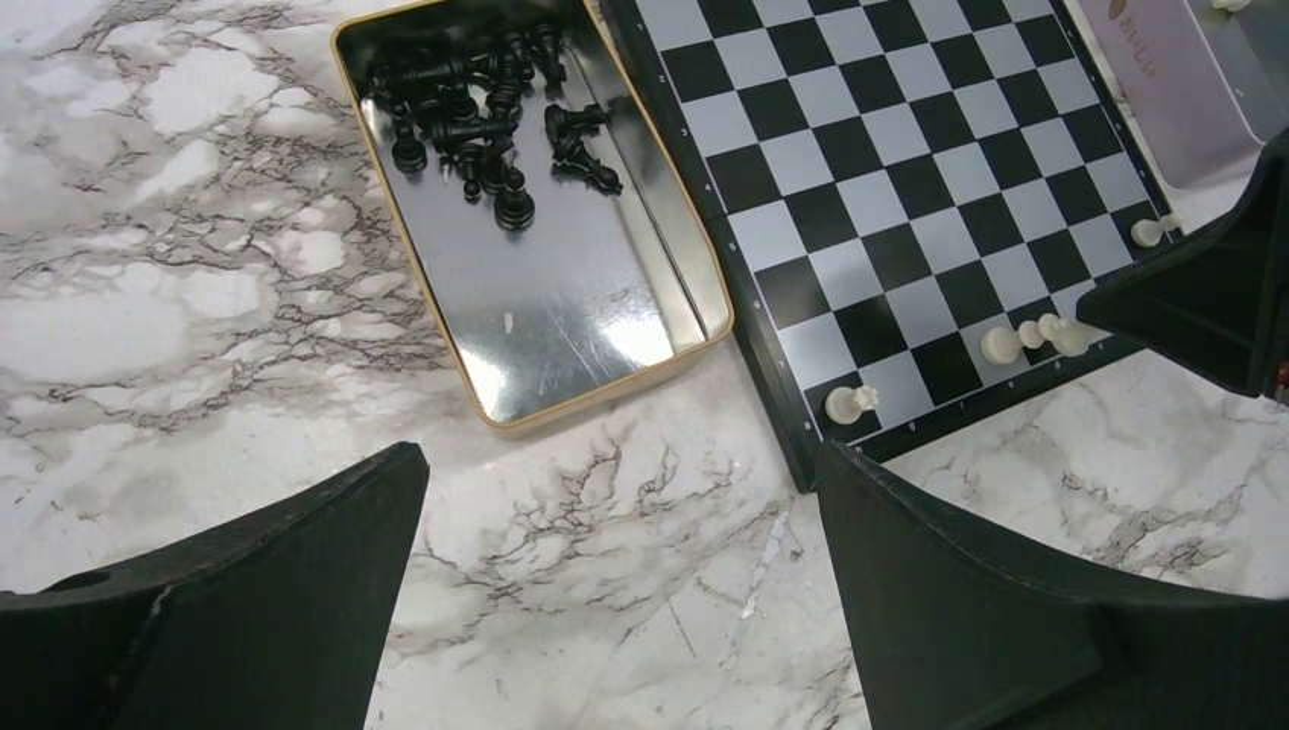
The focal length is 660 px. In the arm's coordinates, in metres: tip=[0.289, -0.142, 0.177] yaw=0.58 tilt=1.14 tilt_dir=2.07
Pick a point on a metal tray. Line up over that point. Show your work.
Metal tray: at (579, 304)
Going straight down, the gripper lands at: (569, 502)
Error right in the picture ≈ 0.002 m
Error up in the picture ≈ 0.094 m
Picture right, in the arm's axes = (cos(yaw), sin(yaw)) = (cos(0.58), sin(0.58)) = (0.836, 0.548)
Picture up, in the arm's axes = (-sin(yaw), cos(yaw)) = (-0.548, 0.836)
Move = error right · picture right + error up · picture up = 0.002 · (0.836, 0.548) + 0.094 · (-0.548, 0.836) = (-0.050, 0.080) m
New position = tip + move = (0.289, -0.142) + (-0.050, 0.080) = (0.239, -0.062) m
Distance to move = √((-0.050)² + 0.080²) = 0.094 m
Already lined up (within 0.02 m)? 0.094 ≥ 0.02, so no
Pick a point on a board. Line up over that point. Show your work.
Board: at (915, 174)
Going straight down, the gripper lands at: (569, 502)
Error right in the picture ≈ 0.180 m
Error up in the picture ≈ 0.175 m
Picture right, in the arm's axes = (cos(yaw), sin(yaw)) = (cos(0.58), sin(0.58)) = (0.836, 0.548)
Picture up, in the arm's axes = (-sin(yaw), cos(yaw)) = (-0.548, 0.836)
Move = error right · picture right + error up · picture up = 0.180 · (0.836, 0.548) + 0.175 · (-0.548, 0.836) = (0.055, 0.245) m
New position = tip + move = (0.289, -0.142) + (0.055, 0.245) = (0.344, 0.103) m
Distance to move = √(0.055² + 0.245²) = 0.251 m
Already lined up (within 0.02 m)? 0.251 ≥ 0.02, so no
